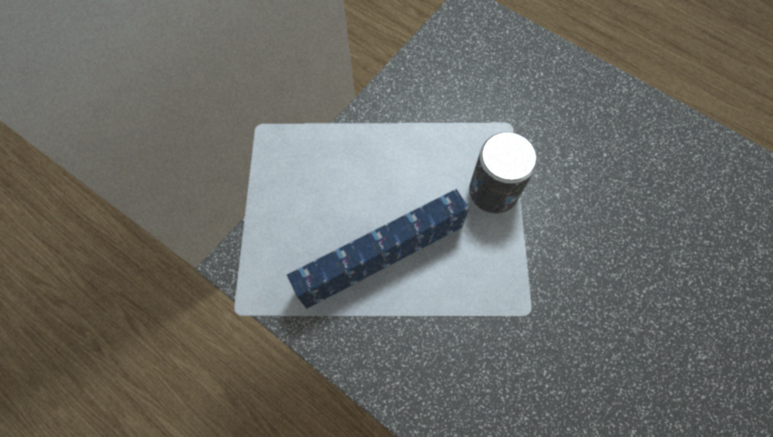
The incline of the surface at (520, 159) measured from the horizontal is 0°.
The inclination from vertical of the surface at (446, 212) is 89°.
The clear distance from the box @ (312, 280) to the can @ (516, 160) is 3.4 centimeters.
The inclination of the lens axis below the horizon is 68°.
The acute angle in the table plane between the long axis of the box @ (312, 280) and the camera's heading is 64°.
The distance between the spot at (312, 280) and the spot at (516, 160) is 29.9 centimeters.
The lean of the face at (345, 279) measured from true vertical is 0°.
